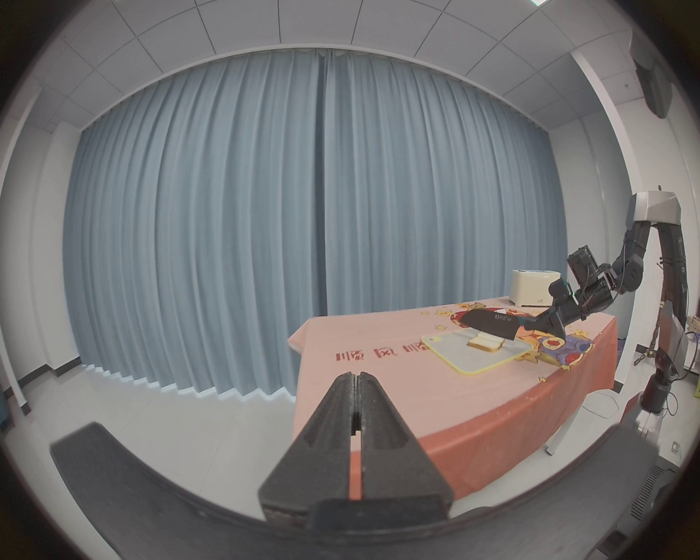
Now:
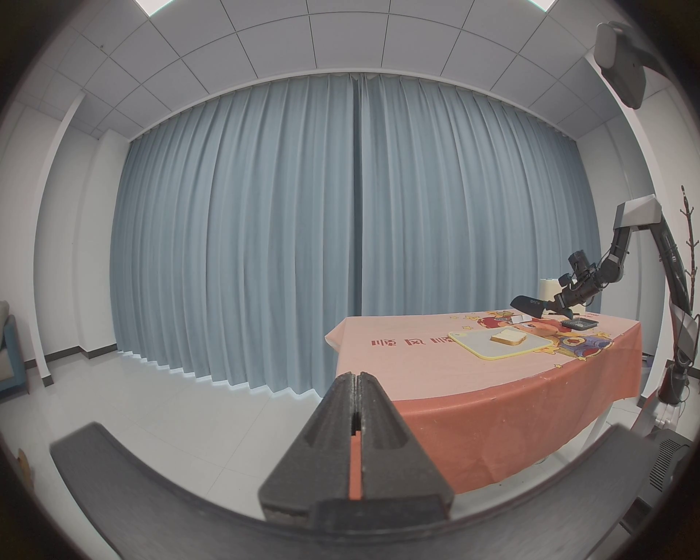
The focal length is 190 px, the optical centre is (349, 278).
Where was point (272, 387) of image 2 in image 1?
[241, 389]
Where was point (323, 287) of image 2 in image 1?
[284, 282]
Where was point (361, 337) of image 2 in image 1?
[325, 347]
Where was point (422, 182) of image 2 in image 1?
[389, 167]
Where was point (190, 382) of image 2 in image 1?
[156, 393]
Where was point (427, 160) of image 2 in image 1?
[395, 144]
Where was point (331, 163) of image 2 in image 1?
[290, 145]
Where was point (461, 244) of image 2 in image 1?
[429, 232]
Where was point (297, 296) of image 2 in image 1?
[256, 293]
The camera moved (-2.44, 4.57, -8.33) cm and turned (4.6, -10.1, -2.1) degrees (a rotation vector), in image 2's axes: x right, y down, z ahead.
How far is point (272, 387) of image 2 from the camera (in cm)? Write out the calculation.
In image 1: (241, 389)
Lens distortion: too large to triangulate
Estimated depth ~ 131.6 cm
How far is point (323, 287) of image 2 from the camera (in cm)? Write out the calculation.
In image 1: (284, 282)
Lens distortion: small
Without the rotation = (284, 282) rotated by (-4.6, 10.1, 2.1) degrees = (319, 295)
Disparity in y = 295 - 287 = 8 px, too small to triangulate
Estimated depth ~ 126.5 cm
